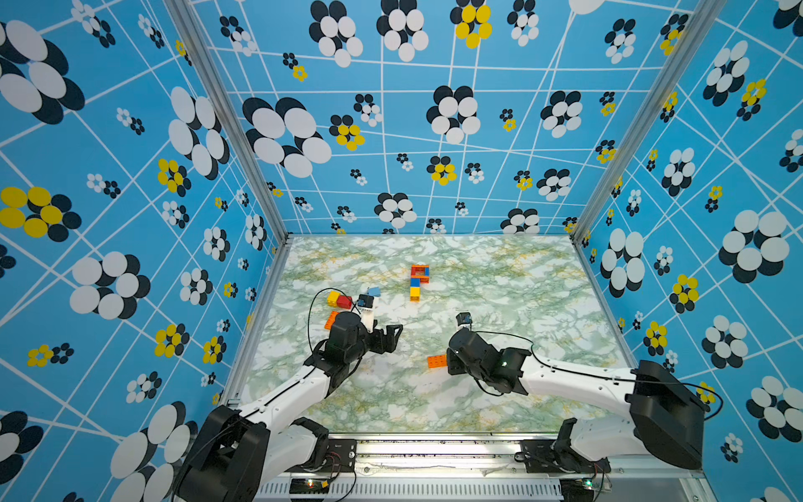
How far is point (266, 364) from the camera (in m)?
0.90
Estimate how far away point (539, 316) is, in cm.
100.3
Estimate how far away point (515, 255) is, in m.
1.16
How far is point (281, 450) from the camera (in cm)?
54.1
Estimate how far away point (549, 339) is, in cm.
94.6
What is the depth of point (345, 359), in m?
0.67
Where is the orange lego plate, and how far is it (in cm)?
(420, 272), 110.4 cm
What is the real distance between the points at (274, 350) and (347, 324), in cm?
41.3
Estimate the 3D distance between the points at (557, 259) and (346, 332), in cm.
85.9
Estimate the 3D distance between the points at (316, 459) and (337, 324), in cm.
29.8
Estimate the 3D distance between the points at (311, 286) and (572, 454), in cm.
87.4
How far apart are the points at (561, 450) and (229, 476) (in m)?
0.63
